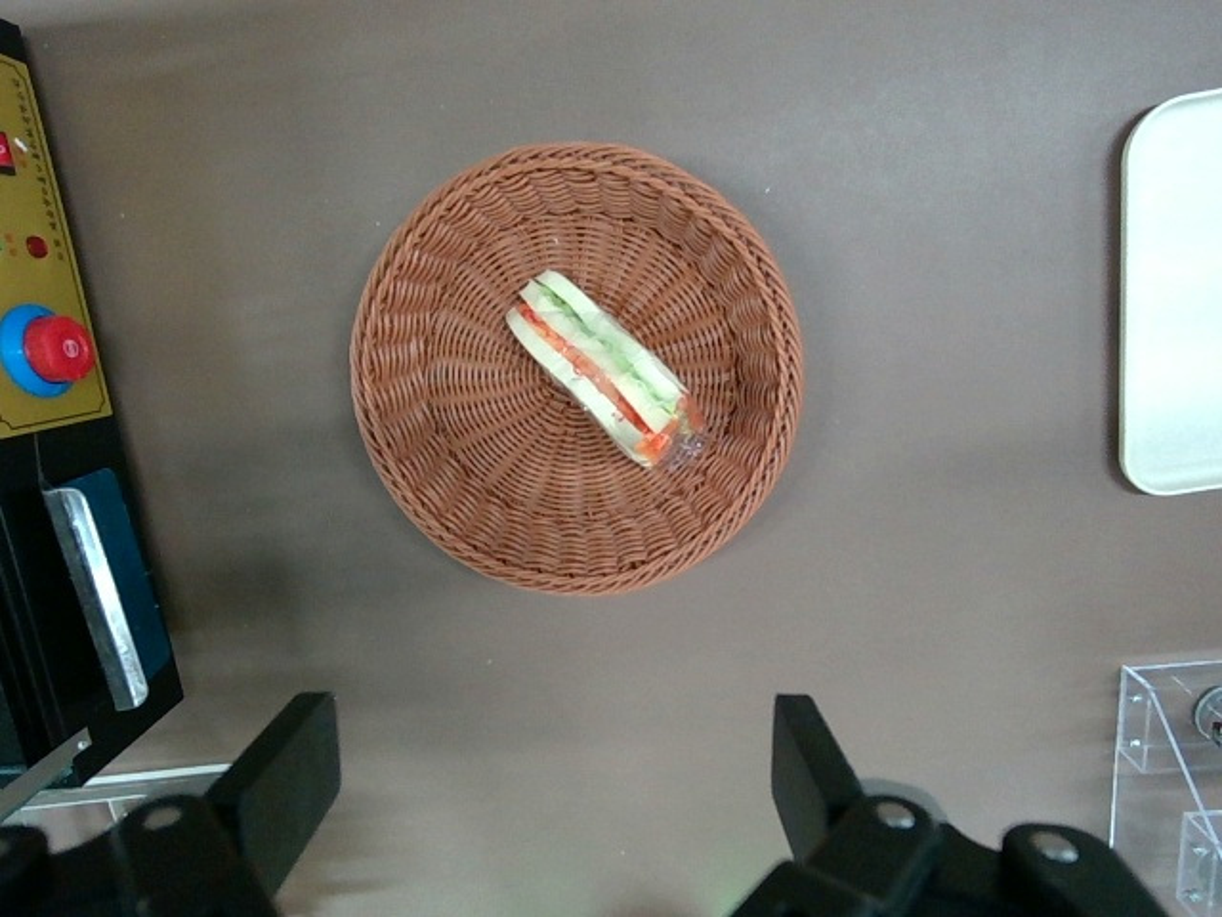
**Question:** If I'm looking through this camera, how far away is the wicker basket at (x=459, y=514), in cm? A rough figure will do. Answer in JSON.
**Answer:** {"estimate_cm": 52}

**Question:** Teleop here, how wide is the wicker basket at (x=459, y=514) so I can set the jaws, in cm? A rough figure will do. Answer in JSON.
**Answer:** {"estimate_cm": 29}

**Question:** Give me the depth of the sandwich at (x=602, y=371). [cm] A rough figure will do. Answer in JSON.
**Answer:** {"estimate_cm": 43}

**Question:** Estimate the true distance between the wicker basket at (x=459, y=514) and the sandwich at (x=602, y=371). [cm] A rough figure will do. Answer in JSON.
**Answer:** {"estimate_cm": 16}

